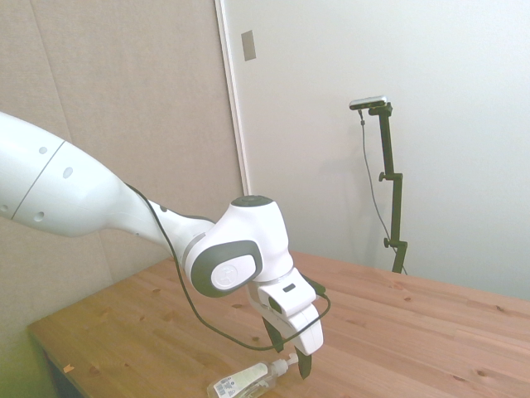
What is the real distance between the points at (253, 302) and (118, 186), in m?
0.36
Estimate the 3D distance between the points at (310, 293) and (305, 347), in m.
0.08
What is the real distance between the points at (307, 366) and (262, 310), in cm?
12.6
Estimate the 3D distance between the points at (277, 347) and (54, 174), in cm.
51.5
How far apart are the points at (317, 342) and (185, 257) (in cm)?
24.6
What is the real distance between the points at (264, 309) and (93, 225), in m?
0.34
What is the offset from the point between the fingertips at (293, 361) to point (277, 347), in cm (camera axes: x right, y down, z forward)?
-3.1, -1.6, 2.6
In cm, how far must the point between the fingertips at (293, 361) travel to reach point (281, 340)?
4.6
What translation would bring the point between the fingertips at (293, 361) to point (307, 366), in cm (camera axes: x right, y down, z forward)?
2.0, -1.7, -5.3
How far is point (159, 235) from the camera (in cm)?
54.1
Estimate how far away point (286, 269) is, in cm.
53.2
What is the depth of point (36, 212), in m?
0.35
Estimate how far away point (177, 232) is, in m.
0.55
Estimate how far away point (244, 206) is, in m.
0.50
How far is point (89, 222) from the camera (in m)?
0.39
